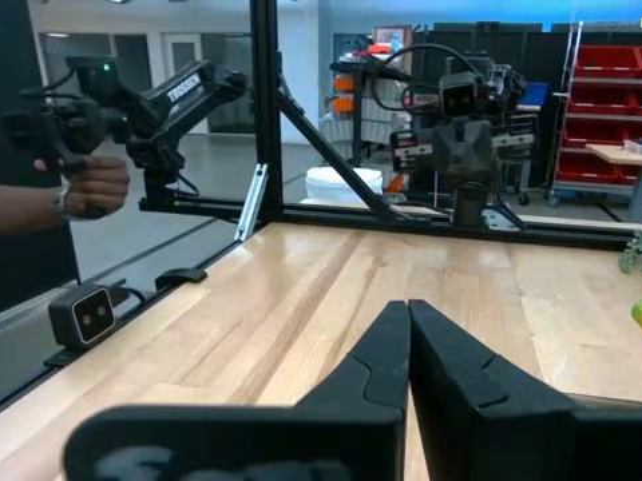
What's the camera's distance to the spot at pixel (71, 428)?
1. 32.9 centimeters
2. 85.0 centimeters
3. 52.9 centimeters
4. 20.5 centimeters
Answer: 1.
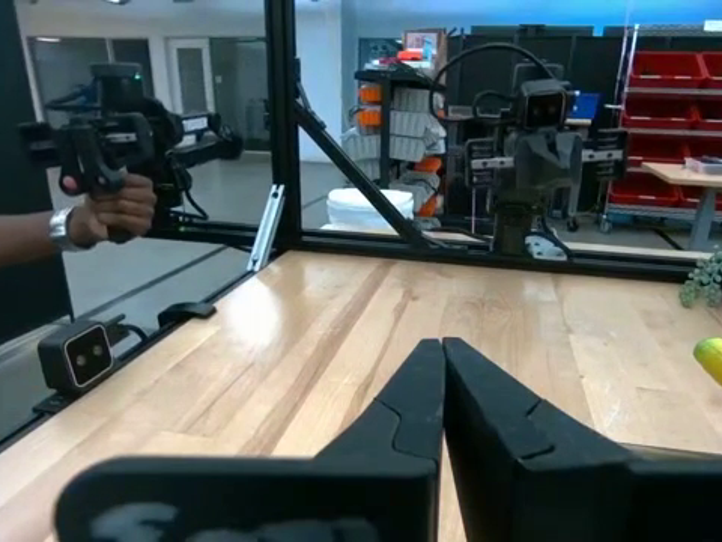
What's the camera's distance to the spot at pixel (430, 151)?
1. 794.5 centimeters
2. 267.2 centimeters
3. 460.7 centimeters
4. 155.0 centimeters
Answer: 2.
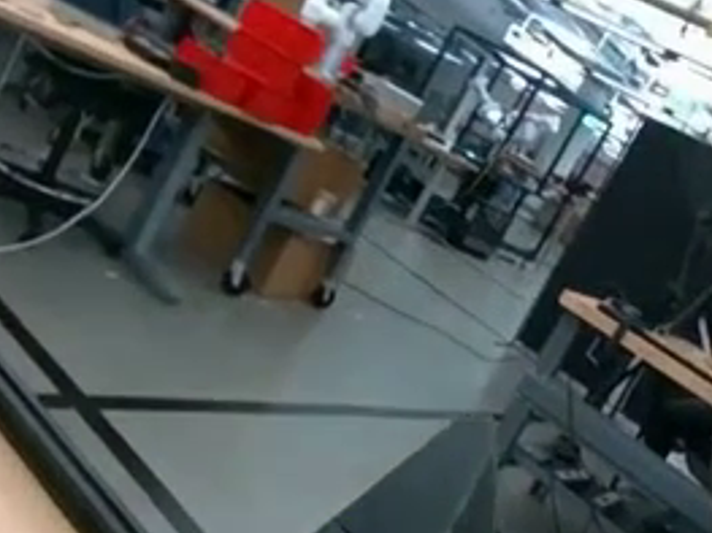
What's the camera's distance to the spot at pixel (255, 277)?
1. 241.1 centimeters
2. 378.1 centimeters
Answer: 2.
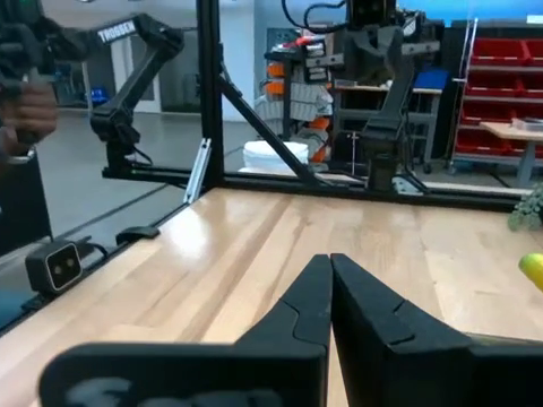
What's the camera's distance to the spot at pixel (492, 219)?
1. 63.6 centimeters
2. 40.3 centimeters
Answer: 1.
